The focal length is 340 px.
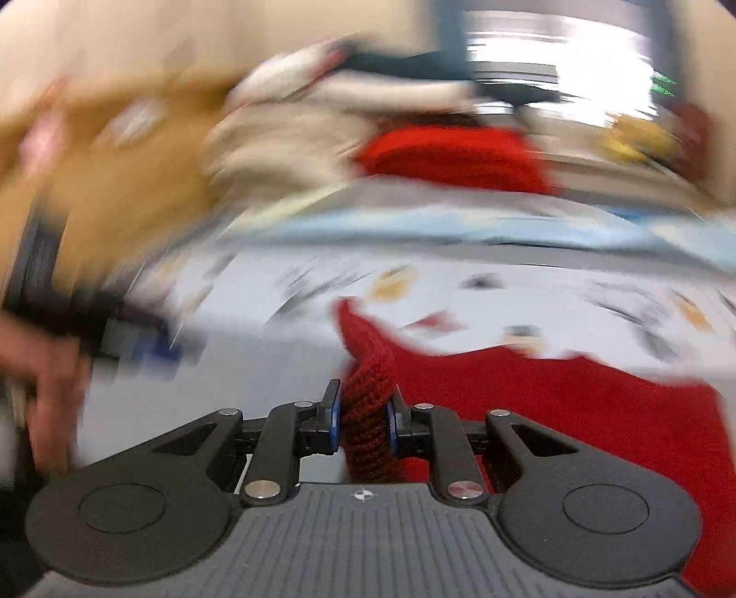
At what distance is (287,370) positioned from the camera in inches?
18.52

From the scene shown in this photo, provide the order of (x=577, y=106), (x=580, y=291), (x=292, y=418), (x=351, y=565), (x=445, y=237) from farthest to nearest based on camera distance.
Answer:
1. (x=577, y=106)
2. (x=445, y=237)
3. (x=580, y=291)
4. (x=292, y=418)
5. (x=351, y=565)

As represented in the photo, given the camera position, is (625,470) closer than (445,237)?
Yes

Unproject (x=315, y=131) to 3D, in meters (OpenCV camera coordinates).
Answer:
(-0.160, -0.576, 1.015)

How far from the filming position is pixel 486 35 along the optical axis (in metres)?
1.639

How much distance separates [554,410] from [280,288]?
0.542 meters

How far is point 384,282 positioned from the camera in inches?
25.90

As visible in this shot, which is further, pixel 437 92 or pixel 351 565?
pixel 437 92

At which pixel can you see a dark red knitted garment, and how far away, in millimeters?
[552, 414], 328 millimeters

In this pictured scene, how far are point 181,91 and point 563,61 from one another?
2.206 meters

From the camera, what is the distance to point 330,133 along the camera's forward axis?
1.005 m

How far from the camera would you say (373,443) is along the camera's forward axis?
12.6 centimetres

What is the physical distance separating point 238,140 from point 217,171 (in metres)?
0.147

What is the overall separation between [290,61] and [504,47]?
1.558 m

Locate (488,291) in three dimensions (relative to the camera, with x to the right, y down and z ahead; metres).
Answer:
(0.220, -0.030, 0.589)

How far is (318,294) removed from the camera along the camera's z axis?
2.124 ft

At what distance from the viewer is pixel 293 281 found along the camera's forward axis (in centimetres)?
70.6

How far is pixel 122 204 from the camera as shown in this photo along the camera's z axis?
90.5cm
